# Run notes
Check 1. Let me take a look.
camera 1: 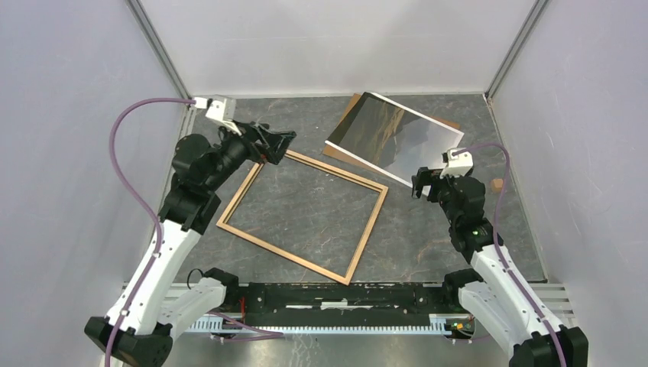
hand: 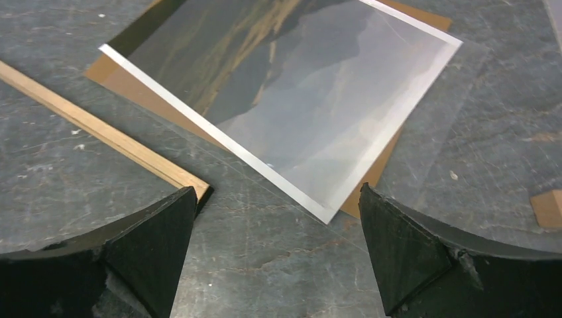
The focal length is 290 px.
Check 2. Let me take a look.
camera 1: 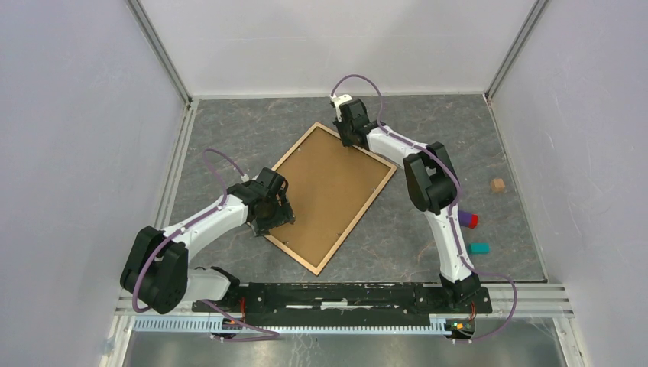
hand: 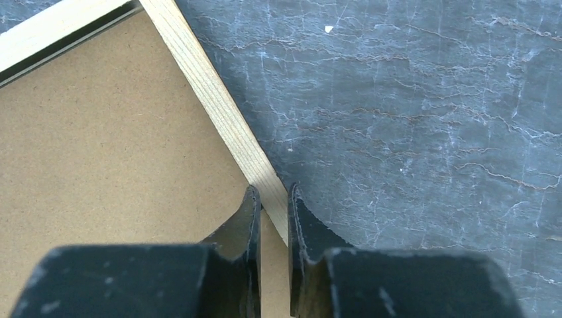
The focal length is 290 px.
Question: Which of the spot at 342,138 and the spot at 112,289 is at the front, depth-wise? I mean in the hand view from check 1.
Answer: The spot at 112,289

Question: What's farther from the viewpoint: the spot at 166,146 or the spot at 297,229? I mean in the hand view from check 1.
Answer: The spot at 166,146

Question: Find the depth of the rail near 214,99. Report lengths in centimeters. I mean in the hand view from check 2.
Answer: Approx. 14.3 centimeters

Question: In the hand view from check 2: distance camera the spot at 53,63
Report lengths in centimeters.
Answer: Approx. 14.5 centimeters

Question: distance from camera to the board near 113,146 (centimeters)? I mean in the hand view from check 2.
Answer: Approx. 15.1 centimeters

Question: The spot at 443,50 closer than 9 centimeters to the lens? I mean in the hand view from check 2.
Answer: Nope

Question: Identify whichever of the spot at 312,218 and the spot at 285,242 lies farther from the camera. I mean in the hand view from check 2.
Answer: The spot at 285,242

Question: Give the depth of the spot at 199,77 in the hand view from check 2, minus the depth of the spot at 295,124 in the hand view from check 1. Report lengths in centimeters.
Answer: -19.5 centimeters

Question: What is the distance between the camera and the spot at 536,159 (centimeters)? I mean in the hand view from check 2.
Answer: Approx. 18.2 centimeters

